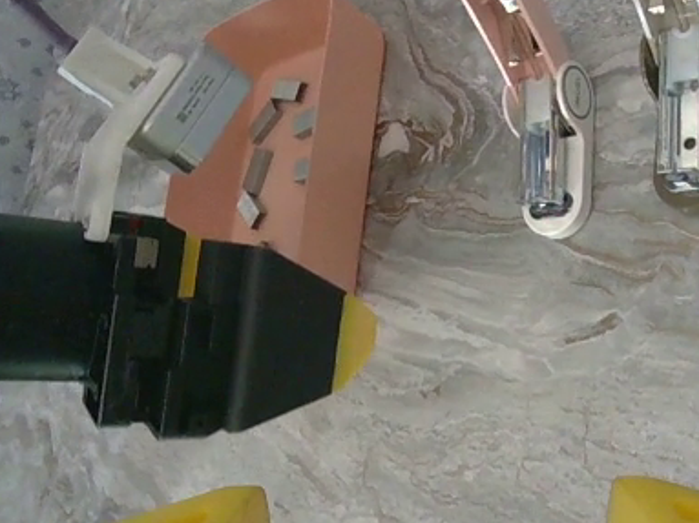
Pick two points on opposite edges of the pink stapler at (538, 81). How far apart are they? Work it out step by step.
Actual span ≈ 3.3 cm
Opposite edges: (503, 92), (583, 67)
Apparent span = √((583 − 503)² + (92 − 67)²) = 84 px
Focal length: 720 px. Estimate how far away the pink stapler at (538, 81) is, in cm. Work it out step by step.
Depth = focal length × actual span / apparent span = 720 × 3.3 / 84 = 28.3 cm
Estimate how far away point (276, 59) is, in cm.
43.7
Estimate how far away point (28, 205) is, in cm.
69.9
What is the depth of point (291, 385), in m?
0.234
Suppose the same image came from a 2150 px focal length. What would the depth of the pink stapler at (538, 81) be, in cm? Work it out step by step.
Depth = focal length × actual span / apparent span = 2150 × 3.3 / 84 = 84.5 cm
